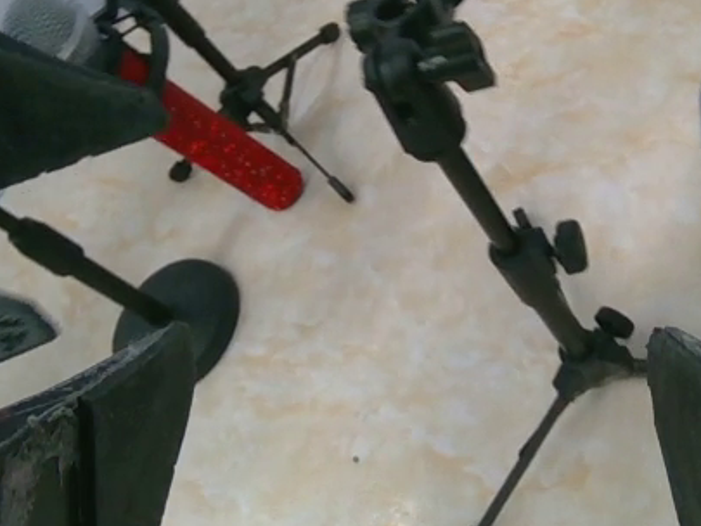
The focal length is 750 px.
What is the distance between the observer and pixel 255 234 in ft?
1.978

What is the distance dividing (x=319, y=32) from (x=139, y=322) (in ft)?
0.947

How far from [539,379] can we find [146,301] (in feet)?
0.957

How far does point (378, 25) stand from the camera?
0.717 ft

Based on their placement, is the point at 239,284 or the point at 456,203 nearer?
the point at 456,203

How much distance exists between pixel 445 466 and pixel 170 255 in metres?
0.319

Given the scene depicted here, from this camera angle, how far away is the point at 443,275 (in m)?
0.494

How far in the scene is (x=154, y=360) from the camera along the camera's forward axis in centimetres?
13.2

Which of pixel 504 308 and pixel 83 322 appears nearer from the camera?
pixel 504 308

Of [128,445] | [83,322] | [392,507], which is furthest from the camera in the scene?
[83,322]

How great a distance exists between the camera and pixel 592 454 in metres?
0.391

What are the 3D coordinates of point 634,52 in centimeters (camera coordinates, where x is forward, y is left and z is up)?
(49.9, -19.8, 14.7)

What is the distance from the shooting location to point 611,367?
374 mm

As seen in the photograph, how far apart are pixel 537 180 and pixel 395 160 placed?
0.390 ft

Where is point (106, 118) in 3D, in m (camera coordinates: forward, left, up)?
(0.255, 0.079, 0.048)

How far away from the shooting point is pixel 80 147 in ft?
0.865

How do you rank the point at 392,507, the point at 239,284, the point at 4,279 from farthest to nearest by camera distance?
1. the point at 4,279
2. the point at 239,284
3. the point at 392,507

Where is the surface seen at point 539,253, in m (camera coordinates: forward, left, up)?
(0.289, -0.075, 0.004)

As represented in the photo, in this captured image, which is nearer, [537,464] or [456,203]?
[537,464]

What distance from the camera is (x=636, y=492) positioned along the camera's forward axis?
370mm

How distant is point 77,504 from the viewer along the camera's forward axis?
105 millimetres

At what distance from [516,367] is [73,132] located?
0.280 meters

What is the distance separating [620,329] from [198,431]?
302 millimetres
